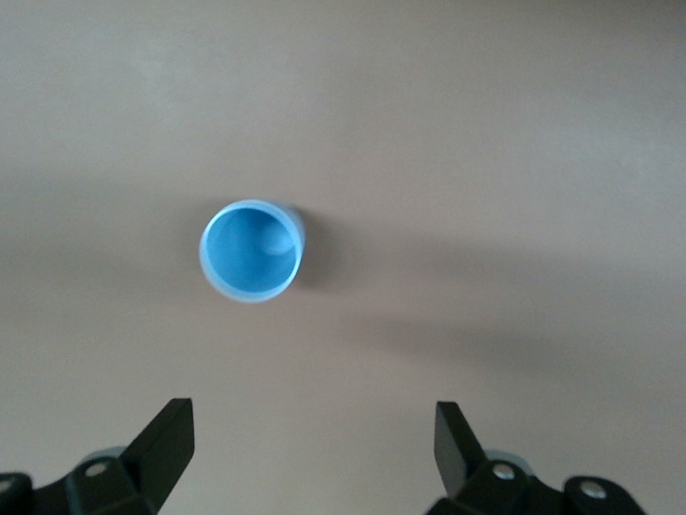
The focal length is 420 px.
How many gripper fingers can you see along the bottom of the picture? There are two gripper fingers in view.
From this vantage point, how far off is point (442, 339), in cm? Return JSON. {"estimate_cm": 45.3}
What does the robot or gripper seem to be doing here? It seems to be approaching a blue cup, perhaps to pick it up.
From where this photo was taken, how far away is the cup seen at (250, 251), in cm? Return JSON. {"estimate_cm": 40.9}
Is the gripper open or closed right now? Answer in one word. Open
